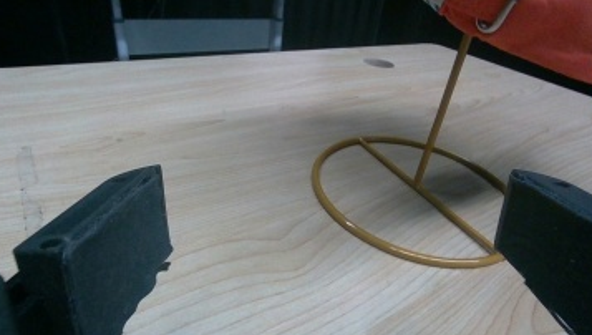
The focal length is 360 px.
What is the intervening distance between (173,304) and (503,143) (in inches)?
13.81

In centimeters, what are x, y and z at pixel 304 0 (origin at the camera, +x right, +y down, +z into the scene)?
(5.5, -109.3, 236.7)

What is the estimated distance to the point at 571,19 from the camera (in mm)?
188

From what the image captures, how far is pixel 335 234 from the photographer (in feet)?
0.73

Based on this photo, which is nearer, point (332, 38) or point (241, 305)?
point (241, 305)

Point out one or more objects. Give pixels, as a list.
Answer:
- gold wire stand (412, 196)

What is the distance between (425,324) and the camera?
0.18m

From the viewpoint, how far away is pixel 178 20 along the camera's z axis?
1631 millimetres

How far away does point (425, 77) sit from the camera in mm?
540

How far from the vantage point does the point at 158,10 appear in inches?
69.81

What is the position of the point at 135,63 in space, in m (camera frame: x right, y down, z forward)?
(-0.200, -0.129, 0.449)

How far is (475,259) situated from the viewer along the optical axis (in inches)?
8.40

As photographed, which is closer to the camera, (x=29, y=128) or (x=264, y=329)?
(x=264, y=329)

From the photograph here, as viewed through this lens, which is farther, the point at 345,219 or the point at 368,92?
the point at 368,92

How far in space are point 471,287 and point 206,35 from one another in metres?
1.76

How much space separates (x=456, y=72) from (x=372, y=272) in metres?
0.14

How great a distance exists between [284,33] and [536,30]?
2.38 metres

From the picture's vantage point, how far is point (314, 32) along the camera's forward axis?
2.53 meters
